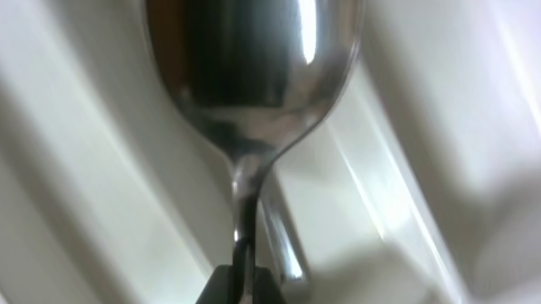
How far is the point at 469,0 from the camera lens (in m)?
0.197

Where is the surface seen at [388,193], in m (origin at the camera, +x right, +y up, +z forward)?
(0.068, -0.024, 0.216)

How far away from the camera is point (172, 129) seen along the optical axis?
0.200 metres

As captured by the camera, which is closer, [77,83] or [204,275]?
[77,83]

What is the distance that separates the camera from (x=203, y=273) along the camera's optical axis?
0.222m

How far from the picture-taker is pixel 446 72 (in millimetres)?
205

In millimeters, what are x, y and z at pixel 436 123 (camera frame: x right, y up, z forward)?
(93, 16, 210)

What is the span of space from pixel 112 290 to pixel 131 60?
0.143 m

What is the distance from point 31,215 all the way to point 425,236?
23.1 cm

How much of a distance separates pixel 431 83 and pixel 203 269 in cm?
17.2

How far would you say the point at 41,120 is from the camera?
19.7cm

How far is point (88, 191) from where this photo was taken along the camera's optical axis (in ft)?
0.678

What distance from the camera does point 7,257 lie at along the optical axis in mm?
211

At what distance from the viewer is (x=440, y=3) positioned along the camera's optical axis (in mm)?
197

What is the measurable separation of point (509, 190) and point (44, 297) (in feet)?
0.956

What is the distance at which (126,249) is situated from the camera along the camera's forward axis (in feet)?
0.705

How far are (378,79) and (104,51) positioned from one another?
152 mm

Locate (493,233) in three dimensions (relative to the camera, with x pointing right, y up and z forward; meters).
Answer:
(0.124, -0.046, 0.211)

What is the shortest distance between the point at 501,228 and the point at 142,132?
0.210 metres

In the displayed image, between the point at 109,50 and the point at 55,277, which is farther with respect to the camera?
the point at 55,277
